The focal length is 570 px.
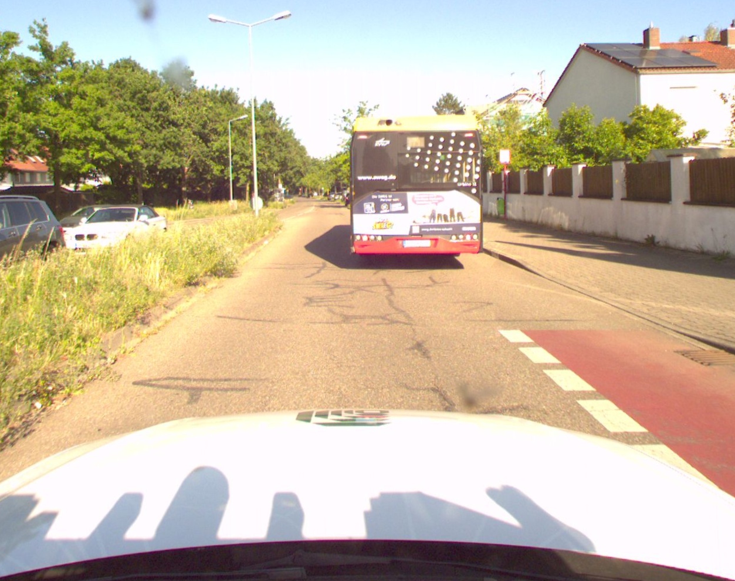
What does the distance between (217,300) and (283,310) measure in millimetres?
1263

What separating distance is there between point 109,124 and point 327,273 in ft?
99.1

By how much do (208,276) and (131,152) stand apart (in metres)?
35.8

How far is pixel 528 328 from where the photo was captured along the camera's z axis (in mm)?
6625

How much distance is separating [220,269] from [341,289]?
2483mm

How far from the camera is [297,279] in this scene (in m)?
10.2

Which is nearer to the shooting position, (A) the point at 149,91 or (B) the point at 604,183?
(B) the point at 604,183

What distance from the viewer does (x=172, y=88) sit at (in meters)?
56.9

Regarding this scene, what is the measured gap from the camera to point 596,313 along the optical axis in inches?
294

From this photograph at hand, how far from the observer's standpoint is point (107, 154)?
3569 centimetres

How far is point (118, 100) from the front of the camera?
42.8 meters

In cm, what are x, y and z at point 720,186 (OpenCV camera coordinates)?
(677, -202, 1125)

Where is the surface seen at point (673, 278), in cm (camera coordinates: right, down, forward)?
(487, -24, 956)

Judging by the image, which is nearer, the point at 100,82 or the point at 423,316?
the point at 423,316

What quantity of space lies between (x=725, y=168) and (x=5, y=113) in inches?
1123

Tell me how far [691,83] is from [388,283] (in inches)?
780

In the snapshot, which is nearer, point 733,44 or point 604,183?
point 604,183

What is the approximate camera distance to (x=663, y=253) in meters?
12.2

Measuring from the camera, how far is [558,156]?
20.2m

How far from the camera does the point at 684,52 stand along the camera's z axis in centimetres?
2453

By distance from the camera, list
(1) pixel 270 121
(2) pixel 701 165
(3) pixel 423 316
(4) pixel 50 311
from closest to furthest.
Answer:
(4) pixel 50 311 → (3) pixel 423 316 → (2) pixel 701 165 → (1) pixel 270 121

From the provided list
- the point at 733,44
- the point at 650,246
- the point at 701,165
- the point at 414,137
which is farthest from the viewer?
the point at 733,44

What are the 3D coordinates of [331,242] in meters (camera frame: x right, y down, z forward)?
(-1.19, -1.54, 18.05)
